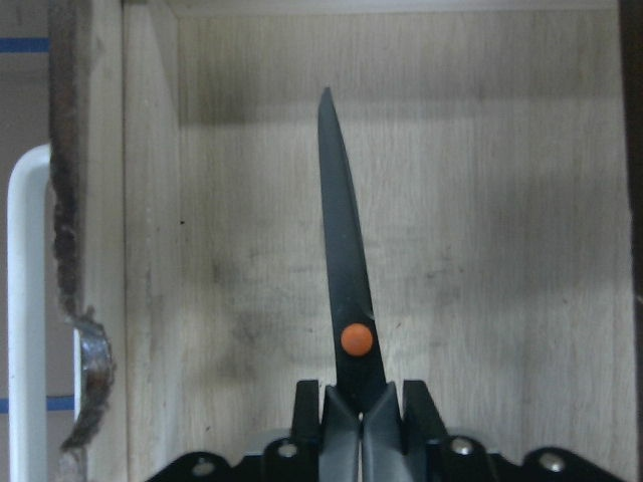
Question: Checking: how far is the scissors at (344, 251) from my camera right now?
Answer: 15.1 cm

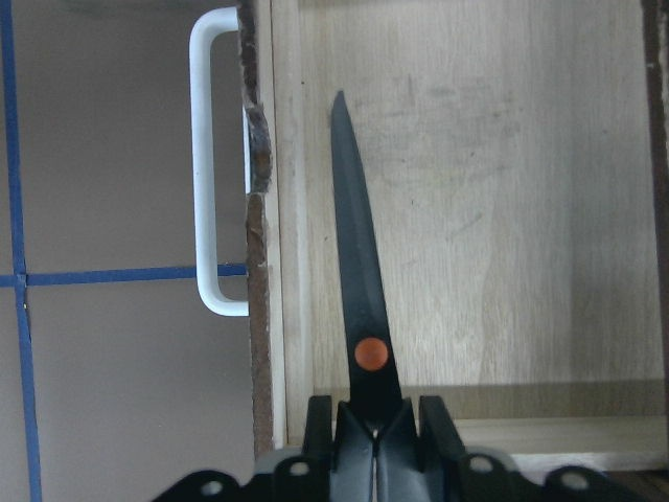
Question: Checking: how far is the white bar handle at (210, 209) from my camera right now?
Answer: 26.4 cm

